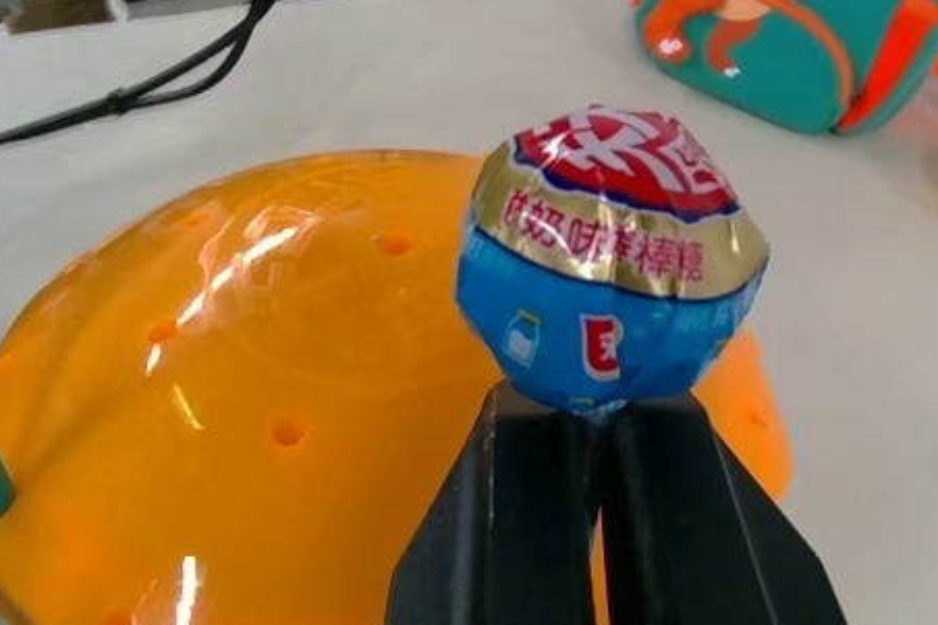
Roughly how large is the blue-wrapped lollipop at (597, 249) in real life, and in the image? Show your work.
True size: about 3.0 cm
Edges: (516, 135), (692, 384)
Size in pixels = sqrt((692 - 516)^2 + (384 - 135)^2) = 305 px
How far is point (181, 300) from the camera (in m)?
0.149
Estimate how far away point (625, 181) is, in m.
0.075
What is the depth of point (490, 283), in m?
0.076
